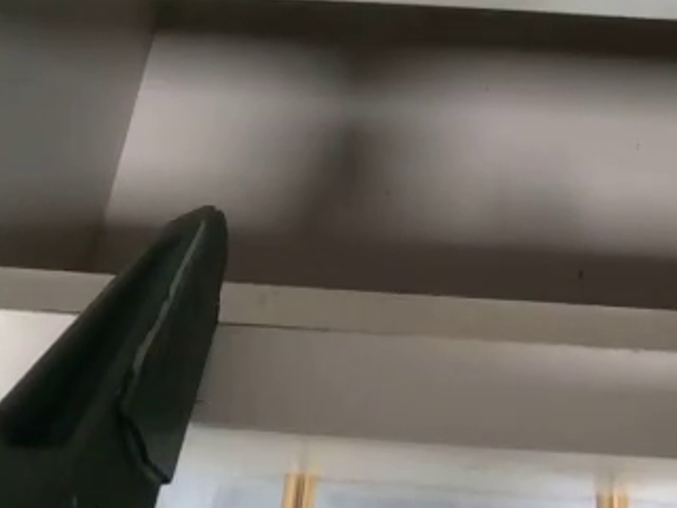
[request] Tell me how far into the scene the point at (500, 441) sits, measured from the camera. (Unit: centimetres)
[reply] About 11.9 centimetres.
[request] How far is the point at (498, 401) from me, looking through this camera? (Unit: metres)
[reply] About 0.121 metres.
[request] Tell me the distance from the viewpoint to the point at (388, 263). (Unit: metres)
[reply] About 0.290 metres.
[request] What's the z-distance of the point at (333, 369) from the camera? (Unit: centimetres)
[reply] About 12.6 centimetres.
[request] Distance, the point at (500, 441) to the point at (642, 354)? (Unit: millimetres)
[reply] About 30 millimetres.
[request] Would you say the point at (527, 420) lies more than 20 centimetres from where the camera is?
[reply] No.
